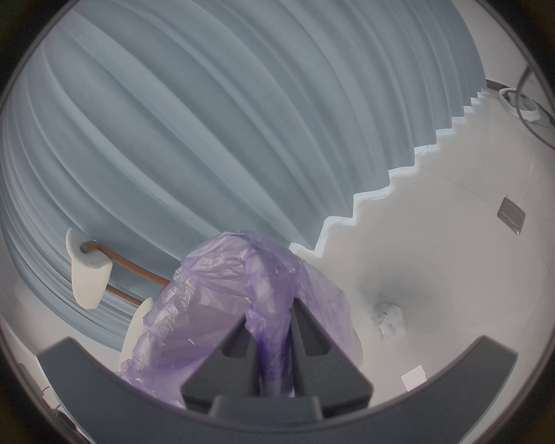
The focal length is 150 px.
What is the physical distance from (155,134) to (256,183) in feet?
1.099

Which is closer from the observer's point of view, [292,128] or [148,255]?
[292,128]

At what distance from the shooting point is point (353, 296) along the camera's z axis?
0.430 meters

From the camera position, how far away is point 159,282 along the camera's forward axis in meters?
0.464

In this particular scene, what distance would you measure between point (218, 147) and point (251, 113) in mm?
140

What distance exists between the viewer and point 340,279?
49.8 centimetres

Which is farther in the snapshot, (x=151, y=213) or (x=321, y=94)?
(x=151, y=213)

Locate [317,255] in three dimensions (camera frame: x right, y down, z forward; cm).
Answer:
(17.4, 14.1, 62.7)

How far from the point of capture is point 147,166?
1.047ft

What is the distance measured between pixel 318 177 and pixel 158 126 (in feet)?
1.735

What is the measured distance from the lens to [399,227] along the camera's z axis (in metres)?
0.452

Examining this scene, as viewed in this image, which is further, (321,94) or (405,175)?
(405,175)

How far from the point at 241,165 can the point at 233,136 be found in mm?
80

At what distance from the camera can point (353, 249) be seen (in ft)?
1.758

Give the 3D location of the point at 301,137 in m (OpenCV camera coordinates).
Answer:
(0.066, -0.235, 0.374)

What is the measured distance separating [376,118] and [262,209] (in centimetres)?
50.4

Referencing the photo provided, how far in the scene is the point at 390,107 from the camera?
1.056 feet

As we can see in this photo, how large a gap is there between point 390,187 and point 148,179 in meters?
0.903

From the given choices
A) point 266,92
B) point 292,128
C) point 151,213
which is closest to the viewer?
point 266,92

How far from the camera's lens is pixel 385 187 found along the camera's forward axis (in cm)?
54.9

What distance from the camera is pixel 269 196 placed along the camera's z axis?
16.87 inches

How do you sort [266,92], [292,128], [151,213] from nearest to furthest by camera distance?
[266,92]
[292,128]
[151,213]

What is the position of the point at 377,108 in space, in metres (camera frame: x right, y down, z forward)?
(0.308, -0.350, 0.330)
